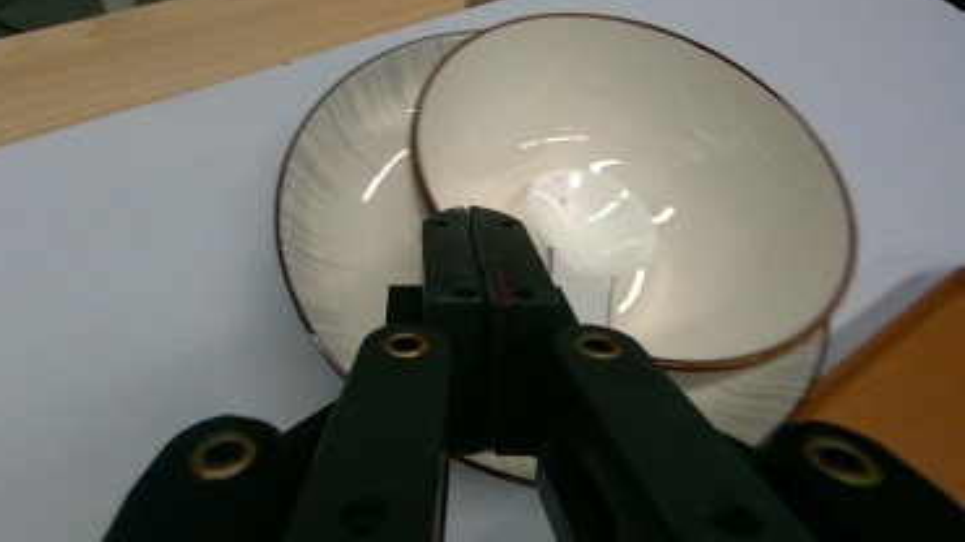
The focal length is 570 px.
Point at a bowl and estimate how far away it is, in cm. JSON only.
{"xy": [645, 178], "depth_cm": 18.6}
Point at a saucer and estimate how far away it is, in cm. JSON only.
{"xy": [348, 214], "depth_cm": 20.4}
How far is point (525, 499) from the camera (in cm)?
16.6
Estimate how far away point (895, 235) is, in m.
0.24
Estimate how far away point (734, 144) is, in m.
0.17
